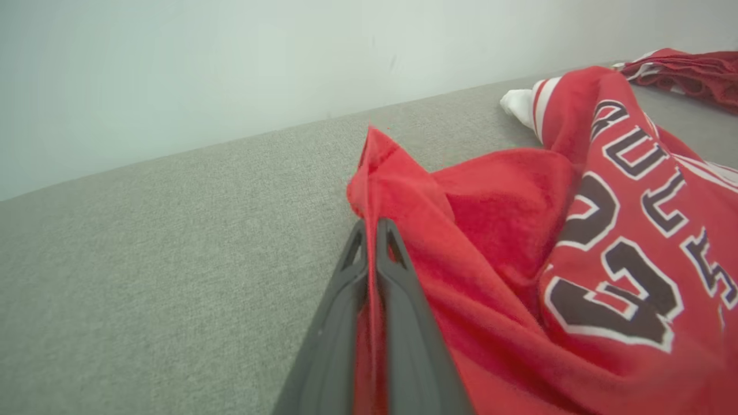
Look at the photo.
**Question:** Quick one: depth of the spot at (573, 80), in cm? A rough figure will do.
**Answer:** The depth is 22cm.

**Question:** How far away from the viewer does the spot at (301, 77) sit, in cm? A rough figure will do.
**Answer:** It's about 43cm away.

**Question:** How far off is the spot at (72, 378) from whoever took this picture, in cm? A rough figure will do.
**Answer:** Somewhere near 13cm.

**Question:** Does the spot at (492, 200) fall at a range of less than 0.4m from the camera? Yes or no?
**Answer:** yes

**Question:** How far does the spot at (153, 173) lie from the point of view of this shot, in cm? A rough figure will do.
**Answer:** It's about 26cm away.

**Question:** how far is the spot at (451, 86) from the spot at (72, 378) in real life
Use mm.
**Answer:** I'd say 613mm.

